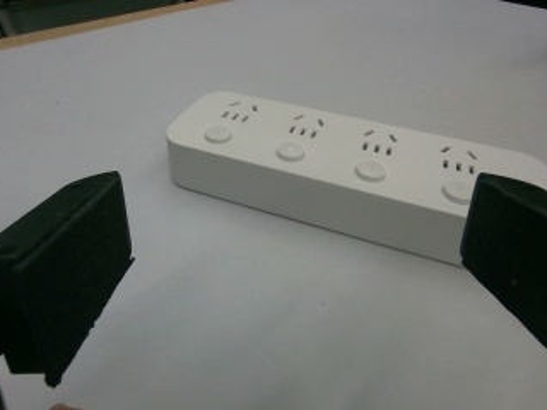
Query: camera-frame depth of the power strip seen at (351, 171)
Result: roughly 18.7 cm
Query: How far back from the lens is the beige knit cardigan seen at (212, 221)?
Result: no beige knit cardigan visible
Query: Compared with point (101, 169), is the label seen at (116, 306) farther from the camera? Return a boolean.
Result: no label in this image
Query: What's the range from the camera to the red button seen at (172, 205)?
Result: can't see any red button
